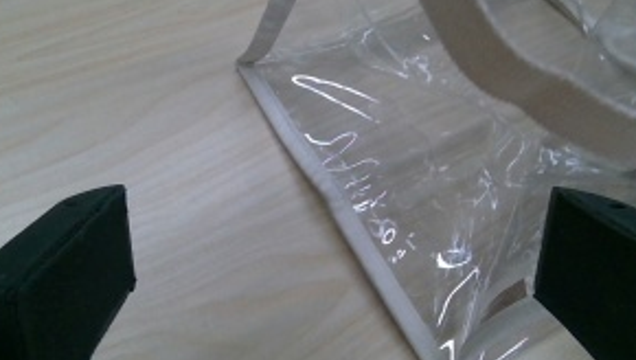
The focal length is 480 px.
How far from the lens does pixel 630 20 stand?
0.361 meters

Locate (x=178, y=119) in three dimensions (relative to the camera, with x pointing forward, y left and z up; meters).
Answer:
(0.249, 0.074, 0.032)

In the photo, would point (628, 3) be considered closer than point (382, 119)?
No

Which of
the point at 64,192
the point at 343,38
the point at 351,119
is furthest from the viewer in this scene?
the point at 343,38

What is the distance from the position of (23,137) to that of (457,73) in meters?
0.250

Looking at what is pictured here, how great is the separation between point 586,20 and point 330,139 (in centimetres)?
23.2

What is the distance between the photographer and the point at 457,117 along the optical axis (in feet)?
0.942

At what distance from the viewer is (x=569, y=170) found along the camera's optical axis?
28.4 cm

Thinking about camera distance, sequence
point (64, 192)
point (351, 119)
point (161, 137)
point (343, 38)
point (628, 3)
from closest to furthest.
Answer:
point (64, 192) < point (161, 137) < point (351, 119) < point (343, 38) < point (628, 3)

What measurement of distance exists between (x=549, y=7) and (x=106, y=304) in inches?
14.64

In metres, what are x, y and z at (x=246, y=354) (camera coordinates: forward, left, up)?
(0.200, 0.031, -0.074)

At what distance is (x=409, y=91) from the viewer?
0.951 feet

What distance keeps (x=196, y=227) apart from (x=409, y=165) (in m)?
0.118

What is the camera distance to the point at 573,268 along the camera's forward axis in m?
0.088

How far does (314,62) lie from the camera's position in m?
0.285

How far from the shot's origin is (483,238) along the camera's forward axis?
251 mm

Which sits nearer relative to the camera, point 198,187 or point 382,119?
point 198,187

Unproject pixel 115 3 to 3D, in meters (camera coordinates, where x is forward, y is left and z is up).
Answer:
(0.279, 0.122, 0.106)

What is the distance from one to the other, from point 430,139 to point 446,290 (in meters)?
0.088

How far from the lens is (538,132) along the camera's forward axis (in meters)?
0.294

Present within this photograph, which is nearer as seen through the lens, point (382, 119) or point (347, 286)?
point (347, 286)

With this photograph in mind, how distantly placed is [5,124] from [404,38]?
9.26 inches

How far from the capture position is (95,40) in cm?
26.3
